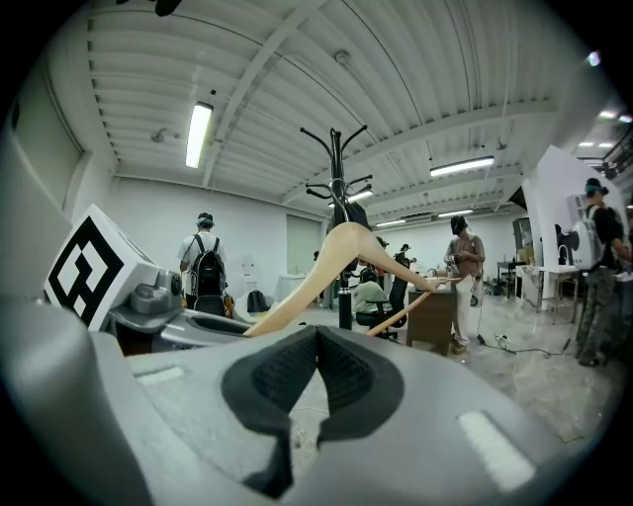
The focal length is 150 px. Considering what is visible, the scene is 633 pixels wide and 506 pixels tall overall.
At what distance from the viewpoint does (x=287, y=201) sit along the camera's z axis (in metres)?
3.678

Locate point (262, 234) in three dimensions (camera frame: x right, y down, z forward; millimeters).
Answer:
(-1368, -462, 3565)

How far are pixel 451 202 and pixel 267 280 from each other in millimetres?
5785

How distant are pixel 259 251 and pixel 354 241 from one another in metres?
3.575

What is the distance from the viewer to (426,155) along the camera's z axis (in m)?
2.094

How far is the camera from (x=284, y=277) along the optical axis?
3730 mm

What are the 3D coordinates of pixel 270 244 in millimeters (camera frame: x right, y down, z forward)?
(-1198, -221, 3686)

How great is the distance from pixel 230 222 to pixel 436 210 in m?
5.769

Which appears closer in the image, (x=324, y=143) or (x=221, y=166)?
(x=324, y=143)

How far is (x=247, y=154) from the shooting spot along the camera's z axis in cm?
217.4

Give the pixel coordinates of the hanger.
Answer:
[336,252]

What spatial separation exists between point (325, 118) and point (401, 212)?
153.04 inches

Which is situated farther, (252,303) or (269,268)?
(269,268)

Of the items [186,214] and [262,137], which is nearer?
[262,137]

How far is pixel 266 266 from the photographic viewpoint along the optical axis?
3534 millimetres

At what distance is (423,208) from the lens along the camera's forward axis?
4.081m

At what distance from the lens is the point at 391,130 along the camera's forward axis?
67.42 inches

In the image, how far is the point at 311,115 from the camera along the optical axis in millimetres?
1532
